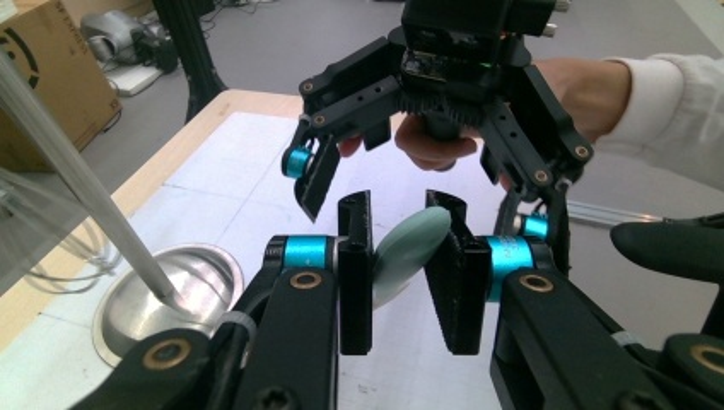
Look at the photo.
By my estimate, pixel (40, 105) is 22 cm from the camera.
By my estimate, pixel (108, 292) is 39 cm from the camera.
By my estimate, pixel (357, 301) is 8 cm from the camera.
By my estimate, pixel (323, 258) is 8 cm from the camera.
